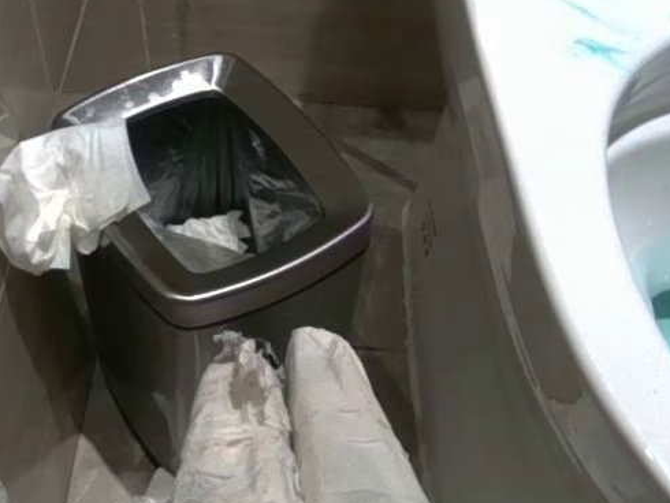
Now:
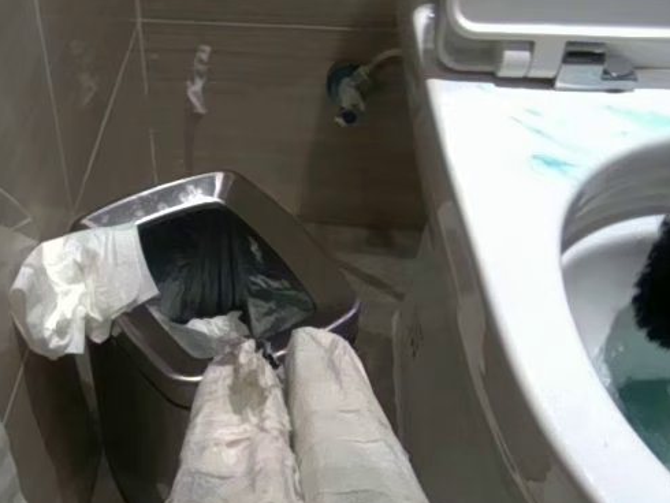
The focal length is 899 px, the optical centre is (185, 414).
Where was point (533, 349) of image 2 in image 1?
[575, 277]
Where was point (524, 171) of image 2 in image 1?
[565, 58]
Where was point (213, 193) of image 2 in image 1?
[210, 80]
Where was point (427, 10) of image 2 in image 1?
out of view
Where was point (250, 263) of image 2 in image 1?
[252, 159]
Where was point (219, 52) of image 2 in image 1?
out of view
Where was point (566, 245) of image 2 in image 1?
[611, 141]
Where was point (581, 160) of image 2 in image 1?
[632, 45]
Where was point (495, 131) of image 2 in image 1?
[533, 10]
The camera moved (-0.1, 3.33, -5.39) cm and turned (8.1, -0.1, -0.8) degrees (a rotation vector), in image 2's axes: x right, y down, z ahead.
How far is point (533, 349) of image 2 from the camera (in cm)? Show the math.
In image 1: (575, 277)
Lens distortion: small
Without the rotation = (575, 277) rotated by (-8.1, 0.1, 0.8) degrees = (574, 410)
Shift in y = 410 - 349 = 61 px
Pixels from centre = 410 - 414 = -4 px
Depth = (focal length * move down - pixels from centre * move ahead) / shift = (899 * 3.33 - (-4) * (-5.39)) / 61 = (2993.67 - 21.56) / 61 = 2972.11 / 61 = 48.7 cm
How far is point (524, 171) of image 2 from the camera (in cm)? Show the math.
In image 1: (565, 58)
Lens distortion: small
Without the rotation = (565, 58) rotated by (-8.1, 0.1, 0.8) degrees = (554, 203)
Shift in y = 203 - 171 = 32 px
Pixels from centre = 203 - 414 = -211 px
Depth = (focal length * move down - pixels from centre * move ahead) / shift = (899 * 3.33 - (-211) * (-5.39)) / 32 = (2993.67 - 1137.29) / 32 = 1856.38 / 32 = 58.0 cm
